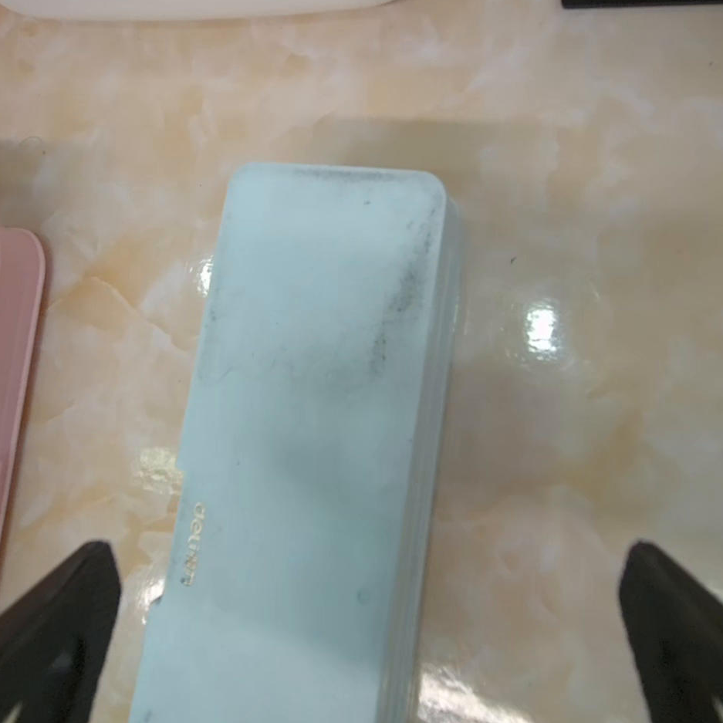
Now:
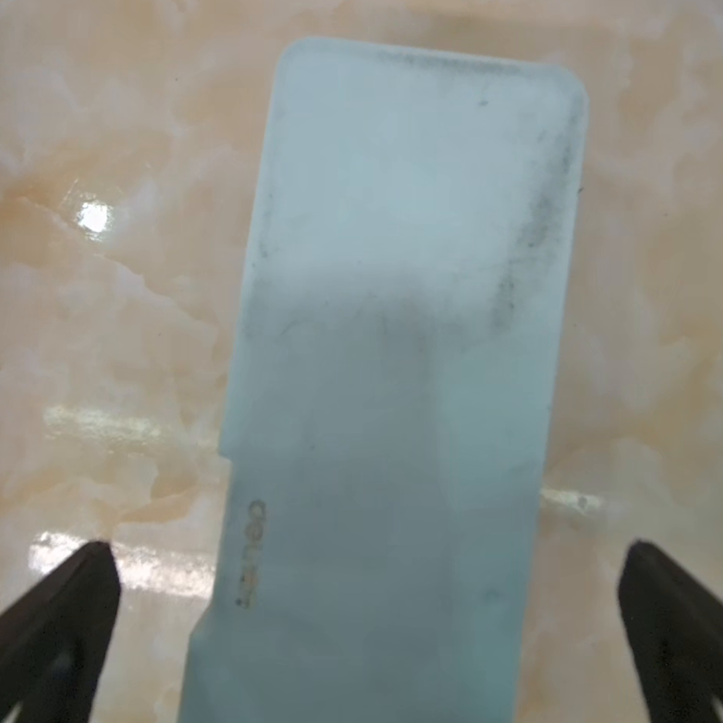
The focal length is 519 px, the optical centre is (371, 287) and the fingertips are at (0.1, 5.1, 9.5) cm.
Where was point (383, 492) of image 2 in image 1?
[285, 502]
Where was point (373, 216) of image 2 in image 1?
[287, 289]
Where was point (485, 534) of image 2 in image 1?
[360, 542]
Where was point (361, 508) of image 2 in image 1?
[270, 514]
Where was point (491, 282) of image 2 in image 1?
[368, 339]
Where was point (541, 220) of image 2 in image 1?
[407, 290]
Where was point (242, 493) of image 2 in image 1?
[190, 497]
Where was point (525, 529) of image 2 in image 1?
[393, 541]
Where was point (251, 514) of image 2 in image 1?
[196, 514]
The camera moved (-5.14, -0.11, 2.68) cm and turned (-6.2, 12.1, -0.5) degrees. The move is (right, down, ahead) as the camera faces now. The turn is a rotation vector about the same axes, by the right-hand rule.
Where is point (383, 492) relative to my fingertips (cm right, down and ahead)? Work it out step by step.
Match in image 1: (285, 502)
Lens distortion: small
Without the rotation = (285, 502) rotated by (6.2, -12.1, 0.5) degrees = (171, 448)
Parallax in x = 171 − 383 = -212 px
Pixels from centre = 171 − 371 = -200 px
Depth = (focal length × move right − pixels from centre × move ahead) ÷ parallax = (519 × (-5.14) − (-200) × 2.68) ÷ (-212) = (-2667.66 − (-536)) ÷ (-212) = -2131.66 ÷ (-212) = 10.1 cm
Right of the camera ≈ 0.2 cm
Down from the camera ≈ 3.7 cm
Offset = (right, down, depth) − fingertips = (0.2, 3.7, 10.1) − (0.1, 5.1, 9.5) = (0.1, -1.4, 0.6) cm
If I closed now, would that point be between the fingertips? maybe
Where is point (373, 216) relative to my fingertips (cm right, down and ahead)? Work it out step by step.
Match in image 1: (287, 289)
Lens distortion: small
Without the rotation = (287, 289) rotated by (6.2, -12.1, 0.5) degrees = (168, 230)
Parallax in x = 168 − 373 = -205 px
Pixels from centre = 168 − 371 = -203 px
Depth = (focal length × move right − pixels from centre × move ahead) ÷ parallax = (519 × (-5.14) − (-203) × 2.68) ÷ (-205) = (-2667.66 − (-544.04)) ÷ (-205) = -2123.62 ÷ (-205) = 10.4 cm
Right of the camera = (x − centre x) × depth ÷ focal length = (373 − 371) × 10.4 ÷ 519 = 0.0 cm
Down from the camera = (y − centre y) × depth ÷ focal length = (216 − 287) × 10.4 ÷ 519 = -1.4 cm
Offset = (right, down, depth) − fingertips = (0.0, -1.4, 10.4) − (0.1, 5.1, 9.5) = (-0.1, -6.5, 0.9) cm
If I closed now, would that point be between the fingertips? no
